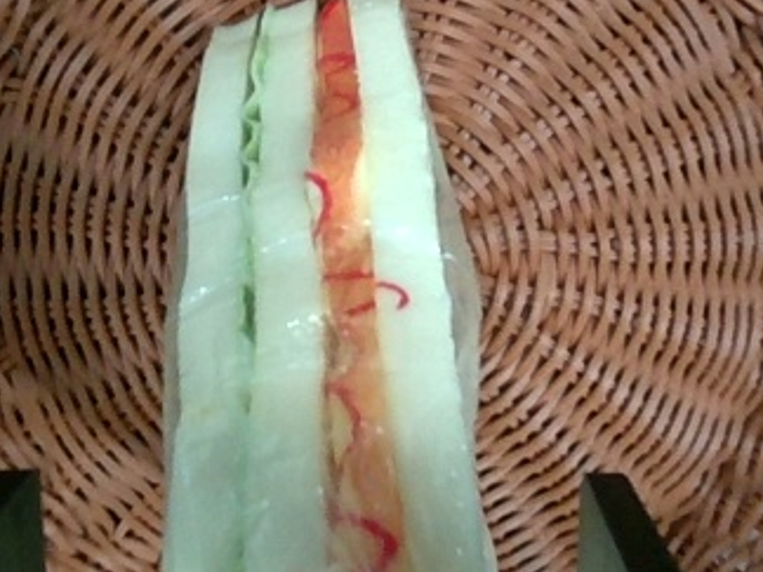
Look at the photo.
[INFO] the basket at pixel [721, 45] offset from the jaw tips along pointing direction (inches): 3.3
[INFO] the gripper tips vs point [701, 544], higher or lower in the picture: higher
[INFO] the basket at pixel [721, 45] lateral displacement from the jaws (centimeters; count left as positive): -9.9
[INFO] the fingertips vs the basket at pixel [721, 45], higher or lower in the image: lower
